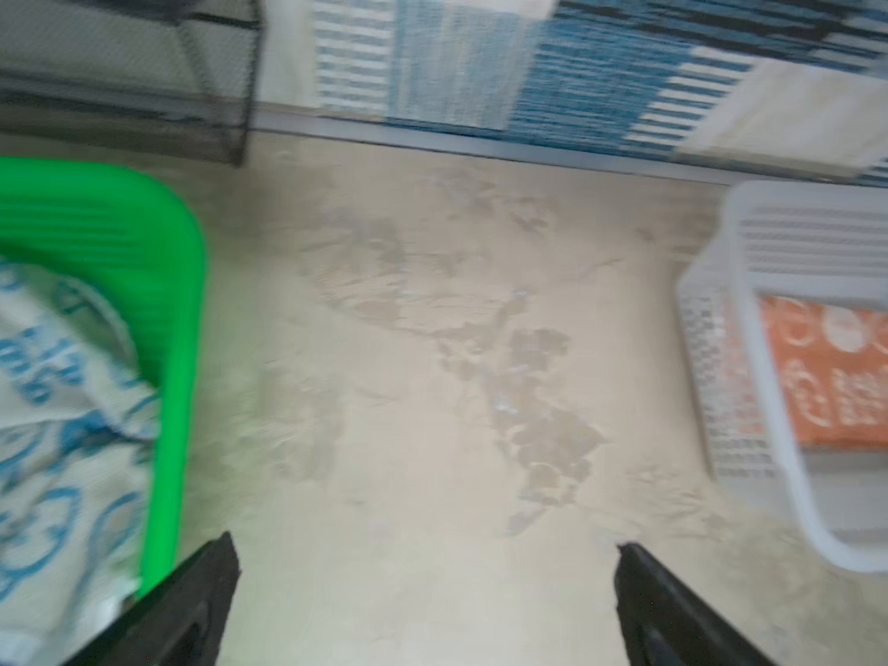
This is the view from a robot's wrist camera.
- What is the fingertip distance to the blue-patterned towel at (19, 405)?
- Around 31.1 cm to the blue-patterned towel at (19, 405).
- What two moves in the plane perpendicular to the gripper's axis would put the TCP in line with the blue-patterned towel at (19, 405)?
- Shift 26.2 cm left and 6.3 cm down.
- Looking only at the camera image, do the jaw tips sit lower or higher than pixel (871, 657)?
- In the camera image, the jaw tips appear higher than pixel (871, 657).
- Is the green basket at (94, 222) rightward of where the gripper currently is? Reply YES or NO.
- NO
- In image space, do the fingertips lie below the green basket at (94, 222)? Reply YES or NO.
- YES.
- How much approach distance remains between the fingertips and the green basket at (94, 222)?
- 21.5 cm ahead.
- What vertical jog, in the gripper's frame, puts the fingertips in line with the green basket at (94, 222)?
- I'd say 3.5 cm up.
